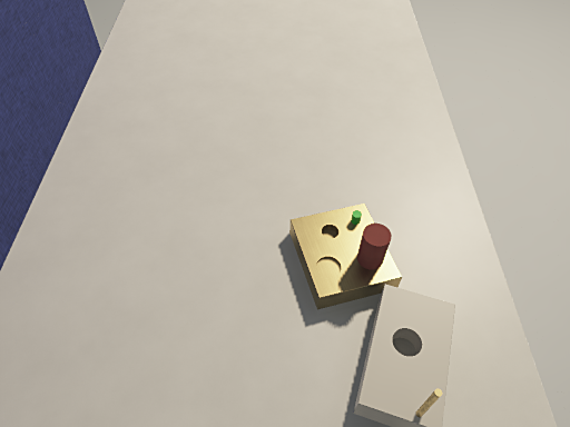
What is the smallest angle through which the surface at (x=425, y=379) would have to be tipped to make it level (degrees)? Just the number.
0

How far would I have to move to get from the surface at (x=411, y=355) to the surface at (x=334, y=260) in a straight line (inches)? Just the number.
4

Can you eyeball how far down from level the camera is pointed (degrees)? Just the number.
52

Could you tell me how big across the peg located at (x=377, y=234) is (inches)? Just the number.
1

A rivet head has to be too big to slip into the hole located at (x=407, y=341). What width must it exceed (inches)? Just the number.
1

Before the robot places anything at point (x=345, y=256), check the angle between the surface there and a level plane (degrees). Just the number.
0

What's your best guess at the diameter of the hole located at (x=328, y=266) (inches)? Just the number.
1

